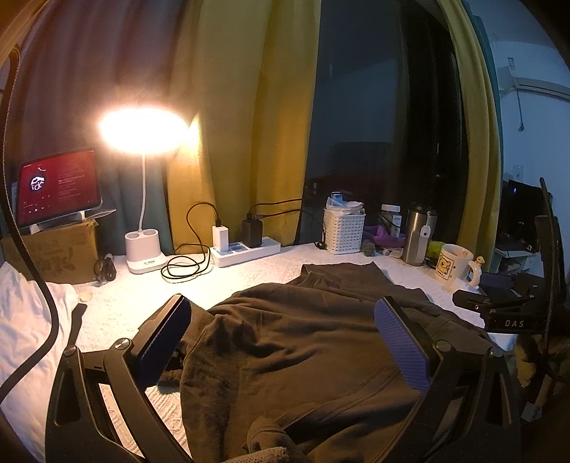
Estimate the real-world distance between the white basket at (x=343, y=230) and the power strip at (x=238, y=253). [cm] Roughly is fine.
The distance is about 29 cm.

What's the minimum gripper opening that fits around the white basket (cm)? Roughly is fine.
That'd be about 11 cm.

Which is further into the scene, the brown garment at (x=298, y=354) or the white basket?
The farther one is the white basket.

